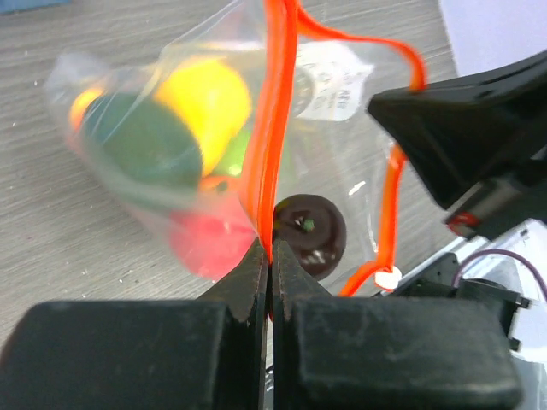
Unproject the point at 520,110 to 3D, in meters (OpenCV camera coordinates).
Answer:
(0.101, -0.039, 0.135)

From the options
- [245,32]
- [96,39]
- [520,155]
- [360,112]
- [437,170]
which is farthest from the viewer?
[360,112]

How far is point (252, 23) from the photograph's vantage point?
39.6 cm

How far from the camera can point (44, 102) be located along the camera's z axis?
12.06 inches

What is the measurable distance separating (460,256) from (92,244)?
0.54m

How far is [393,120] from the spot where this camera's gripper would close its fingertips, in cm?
10.9

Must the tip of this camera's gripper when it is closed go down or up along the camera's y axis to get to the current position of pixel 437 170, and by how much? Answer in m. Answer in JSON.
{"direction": "up", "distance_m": 0.037}

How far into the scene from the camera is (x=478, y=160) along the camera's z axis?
16.0 centimetres

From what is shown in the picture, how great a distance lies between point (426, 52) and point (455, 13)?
0.10 m

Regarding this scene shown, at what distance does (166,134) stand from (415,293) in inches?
15.65

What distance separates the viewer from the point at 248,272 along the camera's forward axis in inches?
3.96

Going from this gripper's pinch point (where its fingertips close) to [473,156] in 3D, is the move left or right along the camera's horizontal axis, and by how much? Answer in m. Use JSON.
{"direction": "right", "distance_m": 0.100}

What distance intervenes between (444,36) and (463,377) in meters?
0.65

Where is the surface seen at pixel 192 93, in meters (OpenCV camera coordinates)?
(-0.085, -0.119, 0.351)

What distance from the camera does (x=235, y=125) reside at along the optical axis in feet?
1.19

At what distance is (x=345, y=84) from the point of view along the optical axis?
0.45 m

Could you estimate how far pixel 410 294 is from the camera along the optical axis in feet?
1.59

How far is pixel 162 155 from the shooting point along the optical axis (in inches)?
13.36

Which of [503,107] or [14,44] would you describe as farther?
[14,44]

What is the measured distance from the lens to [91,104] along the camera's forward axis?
1.055ft

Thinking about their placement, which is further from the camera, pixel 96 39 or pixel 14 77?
pixel 96 39

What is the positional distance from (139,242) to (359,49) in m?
0.38

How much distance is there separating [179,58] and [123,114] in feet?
0.29

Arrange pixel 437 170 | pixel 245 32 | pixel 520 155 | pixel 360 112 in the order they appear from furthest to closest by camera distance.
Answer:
1. pixel 360 112
2. pixel 245 32
3. pixel 437 170
4. pixel 520 155

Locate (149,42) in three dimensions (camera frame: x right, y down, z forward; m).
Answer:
(-0.129, -0.171, 0.347)

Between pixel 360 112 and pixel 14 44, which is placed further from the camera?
pixel 360 112

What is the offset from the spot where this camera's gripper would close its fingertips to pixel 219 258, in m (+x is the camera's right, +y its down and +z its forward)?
(-0.058, 0.041, 0.224)
